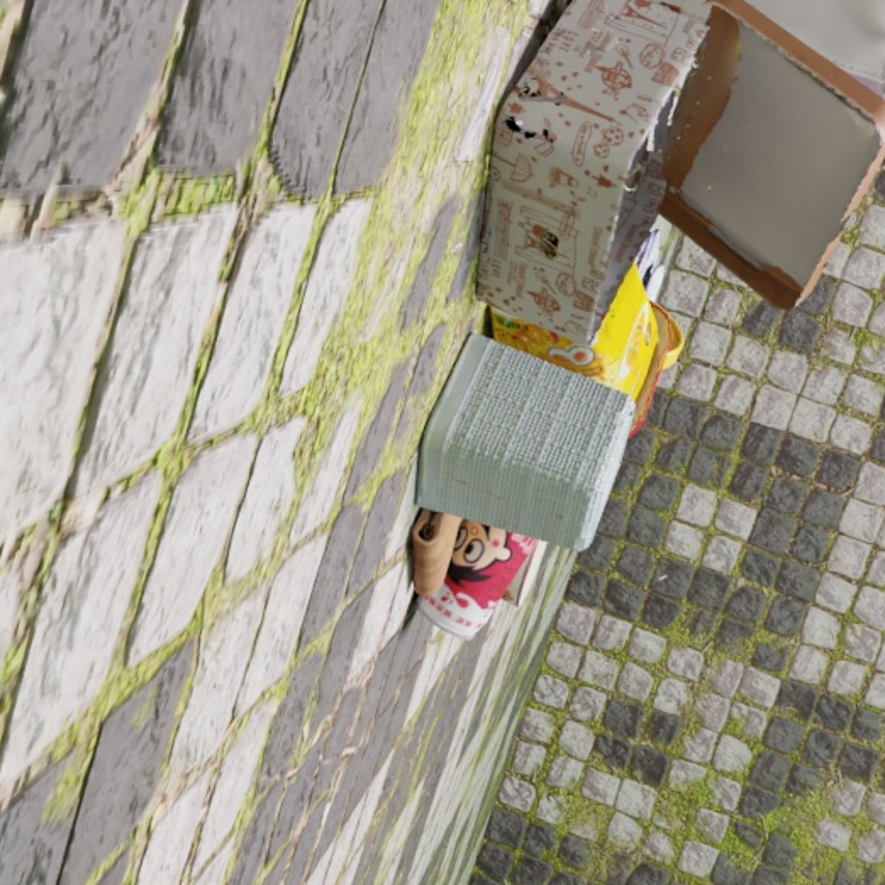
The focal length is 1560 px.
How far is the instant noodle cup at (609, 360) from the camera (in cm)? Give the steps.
Opposite edges: (489, 315), (643, 422)
Physical size: about 12.6 cm
Size in the image = sqrt((643 - 489)^2 + (422 - 315)^2) = 188 px
Distance = focal length * physical size / size in the image = 1560 * 12.6 / 188 = 104.6 cm
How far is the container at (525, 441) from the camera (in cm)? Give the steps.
Opposite edges: (430, 415), (614, 483)
Physical size: about 12.1 cm
Size in the image = sqrt((614 - 430)^2 + (483 - 415)^2) = 196 px
Distance = focal length * physical size / size in the image = 1560 * 12.1 / 196 = 96.3 cm
